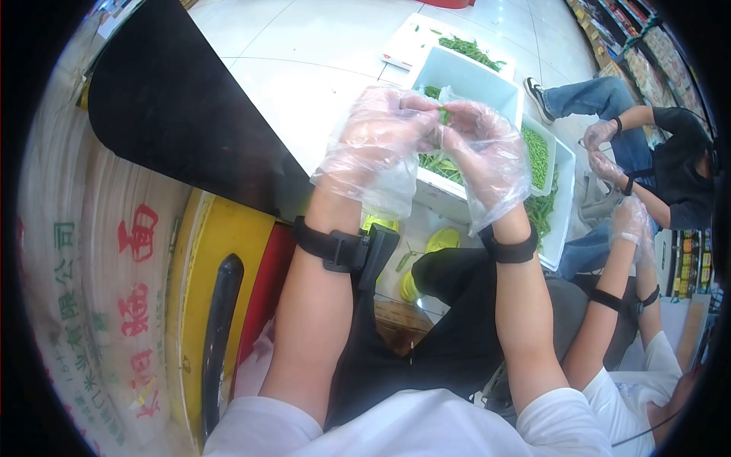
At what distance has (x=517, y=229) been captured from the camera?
20.8 centimetres

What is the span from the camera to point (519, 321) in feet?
0.751

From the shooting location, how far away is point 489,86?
601 millimetres

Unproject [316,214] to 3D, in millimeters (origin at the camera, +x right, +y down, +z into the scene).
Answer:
(-47, -13, 192)

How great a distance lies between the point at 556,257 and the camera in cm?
63.6

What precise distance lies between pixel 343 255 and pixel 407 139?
11.5cm

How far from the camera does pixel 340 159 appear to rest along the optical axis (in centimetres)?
17.2

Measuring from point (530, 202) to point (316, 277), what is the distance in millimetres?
830

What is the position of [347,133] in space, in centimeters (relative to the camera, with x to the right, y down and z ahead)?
(-2.1, -7.9, 17.9)

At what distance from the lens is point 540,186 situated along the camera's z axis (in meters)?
0.671

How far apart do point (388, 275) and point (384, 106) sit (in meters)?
0.647

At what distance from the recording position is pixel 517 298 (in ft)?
0.743

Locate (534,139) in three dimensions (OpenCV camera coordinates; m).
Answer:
(0.623, -0.348, 0.690)

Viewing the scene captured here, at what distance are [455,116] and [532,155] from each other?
0.685m

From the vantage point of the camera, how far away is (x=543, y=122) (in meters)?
0.818

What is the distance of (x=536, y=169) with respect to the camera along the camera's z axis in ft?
2.198

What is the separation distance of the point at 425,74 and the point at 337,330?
0.878 metres
